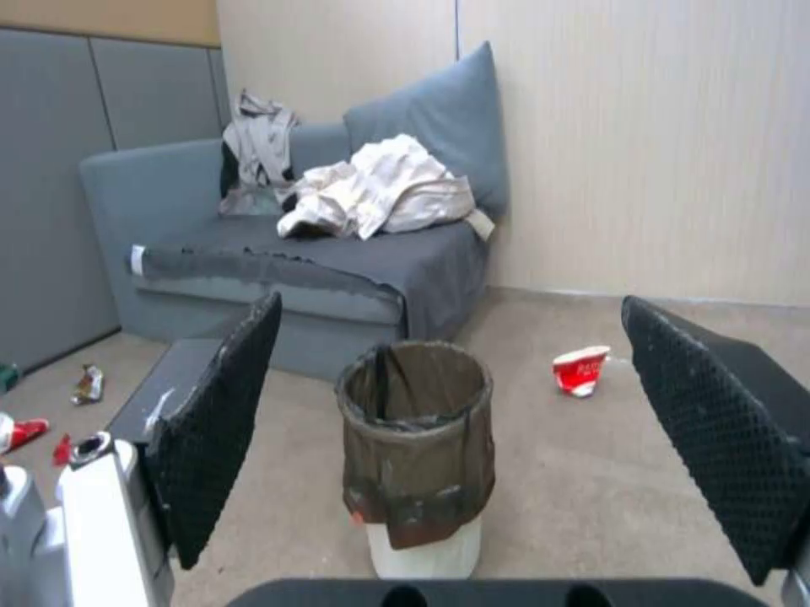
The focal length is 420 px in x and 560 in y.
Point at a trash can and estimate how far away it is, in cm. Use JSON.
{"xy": [418, 456], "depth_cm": 55.1}
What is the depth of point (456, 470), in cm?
57.9
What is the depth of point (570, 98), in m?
1.438
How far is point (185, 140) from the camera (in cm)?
197.7
